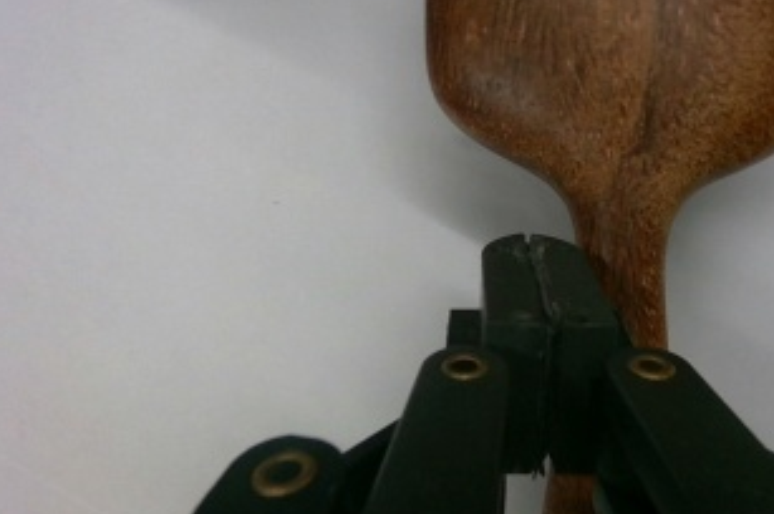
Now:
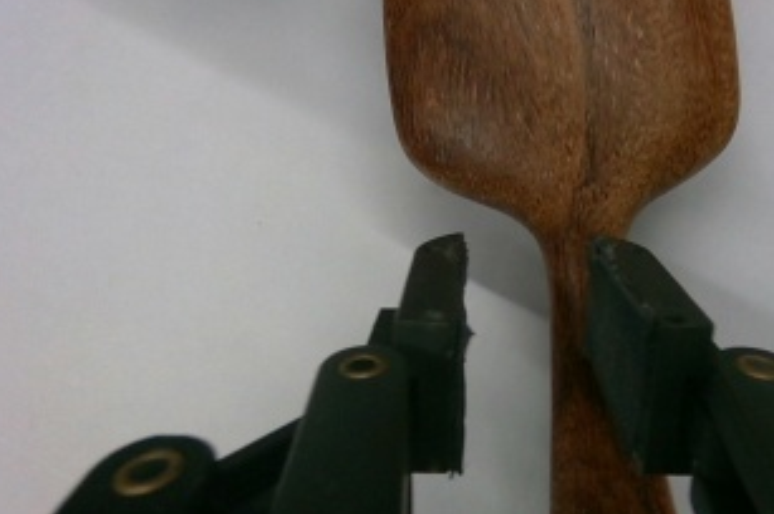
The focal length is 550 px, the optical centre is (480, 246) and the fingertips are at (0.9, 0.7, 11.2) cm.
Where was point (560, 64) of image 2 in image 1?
[627, 9]
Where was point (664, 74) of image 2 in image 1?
[746, 36]
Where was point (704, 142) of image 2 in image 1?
out of view
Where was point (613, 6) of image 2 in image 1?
out of view
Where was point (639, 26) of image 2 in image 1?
out of view
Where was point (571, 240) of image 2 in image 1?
[609, 215]
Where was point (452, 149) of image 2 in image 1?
[487, 94]
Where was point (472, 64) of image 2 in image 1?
out of view
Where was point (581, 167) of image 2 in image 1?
[634, 132]
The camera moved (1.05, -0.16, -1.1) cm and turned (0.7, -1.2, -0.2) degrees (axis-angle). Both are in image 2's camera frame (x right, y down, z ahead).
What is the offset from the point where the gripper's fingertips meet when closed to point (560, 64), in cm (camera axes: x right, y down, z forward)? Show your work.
Same point in image 1: (627, 9)
Lens distortion: small
With the camera's turn undone = (627, 9) rotated by (-0.7, 1.2, 0.2) degrees = (639, 16)
Parallax in x = 639 - 560 = 79 px
Pixels from centre = 639 - 480 = 159 px
Depth = (focal length * move right - pixels from centre * move ahead) / parallax = (550 * 1.05 - 159 * (-1.1)) / 79 = (577.5 - (-174.9)) / 79 = 752.4 / 79 = 9.5 cm
Right of the camera = (x - centre x) * depth / focal length = (560 - 480) * 9.5 / 550 = 1.4 cm
Down from the camera = (y - centre y) * depth / focal length = (64 - 246) * 9.5 / 550 = -3.1 cm
From the fingertips = (right, down, depth) - fingertips = (1.4, -3.1, 9.5) - (0.9, 0.7, 11.2) = (0.5, -3.8, -1.7) cm
Would closing now pinch that exact spot? no
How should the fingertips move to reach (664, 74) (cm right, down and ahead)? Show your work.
Same point in image 1: (746, 36)
Lens distortion: small
With the camera's turn undone = (746, 36) rotated by (-0.7, 1.2, 0.2) degrees = (760, 42)
Parallax in x = 760 - 664 = 96 px
Pixels from centre = 760 - 480 = 280 px
Depth = (focal length * move right - pixels from centre * move ahead) / parallax = (550 * 1.05 - 280 * (-1.1)) / 96 = (577.5 - (-308)) / 96 = 885.5 / 96 = 9.2 cm
Right of the camera = (x - centre x) * depth / focal length = (664 - 480) * 9.2 / 550 = 3.1 cm
Down from the camera = (y - centre y) * depth / focal length = (74 - 246) * 9.2 / 550 = -2.9 cm
From the fingertips = (right, down, depth) - fingertips = (3.1, -2.9, 9.2) - (0.9, 0.7, 11.2) = (2.2, -3.6, -2.0) cm
Would closing now pinch that exact spot? no
